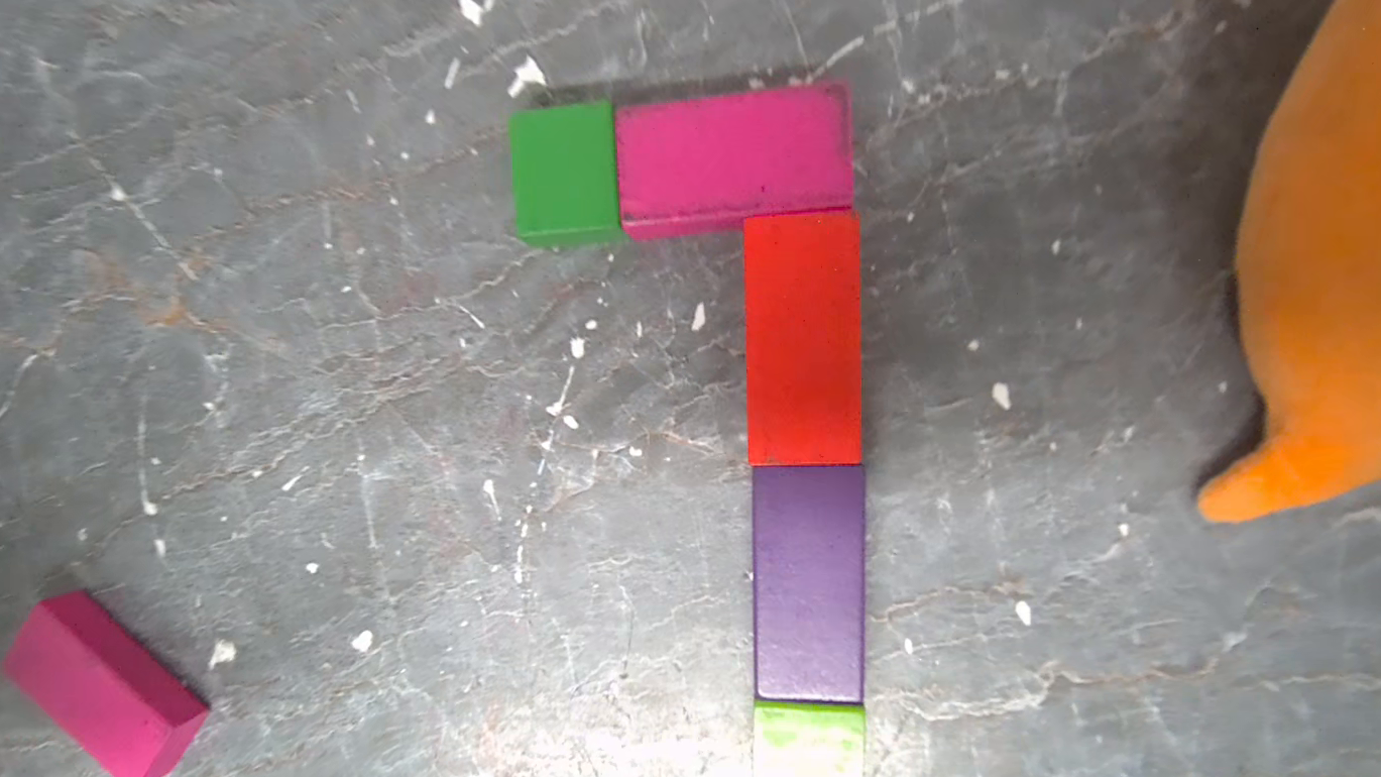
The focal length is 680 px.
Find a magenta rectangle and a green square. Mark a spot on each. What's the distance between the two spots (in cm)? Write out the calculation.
Magenta rectangle: at (732, 157), depth ≈ 17.4 cm
Green square: at (564, 171), depth ≈ 18.0 cm
Difference in the image plane ≈ 4.4 cm
Depth difference = 18.0 - 17.4 = 0.6 cm
Distance = √(difference in the image plane² + depth difference²) = √(4.4² + 0.6²) = 4.4 cm
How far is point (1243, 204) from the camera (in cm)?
17.2
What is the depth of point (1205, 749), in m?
0.187
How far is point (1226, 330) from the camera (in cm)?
17.5
